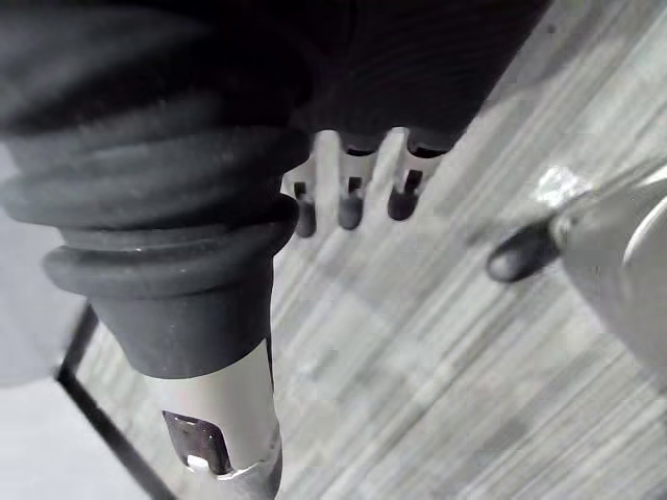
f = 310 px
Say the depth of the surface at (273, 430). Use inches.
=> 3.4 in from the camera.
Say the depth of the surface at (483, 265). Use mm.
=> The camera is 515 mm from the surface at (483, 265).
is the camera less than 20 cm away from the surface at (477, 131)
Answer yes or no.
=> no
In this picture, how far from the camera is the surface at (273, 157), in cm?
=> That's 5.0 cm.
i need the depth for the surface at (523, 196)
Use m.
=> Around 0.493 m.
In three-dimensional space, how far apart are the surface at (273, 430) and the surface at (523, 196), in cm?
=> They're about 54.2 cm apart.
